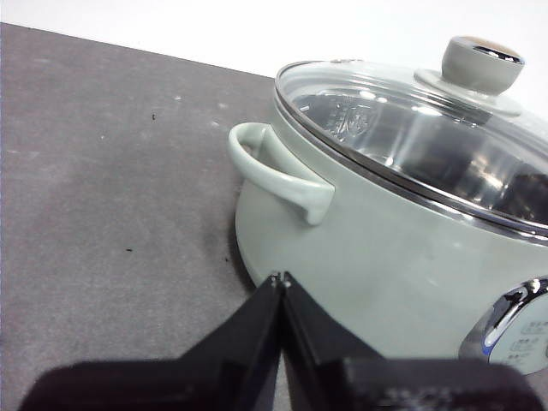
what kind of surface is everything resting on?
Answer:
it's a flat, dark grey surface with a few small specks and marks on it.
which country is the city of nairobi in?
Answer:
nairobi is in kenya.
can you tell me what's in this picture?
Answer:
a pale grey-green cooking pot with a clear lid and a round knob sits on a dark grey surface, with dark gripper fingers poking in at the bottom.
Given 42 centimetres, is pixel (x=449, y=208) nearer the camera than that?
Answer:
yes
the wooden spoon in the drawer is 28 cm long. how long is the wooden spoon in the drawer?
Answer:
28 cm
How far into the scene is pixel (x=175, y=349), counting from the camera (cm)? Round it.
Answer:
25
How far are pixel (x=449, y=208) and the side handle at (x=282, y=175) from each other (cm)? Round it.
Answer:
8
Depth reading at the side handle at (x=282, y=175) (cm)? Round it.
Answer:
20
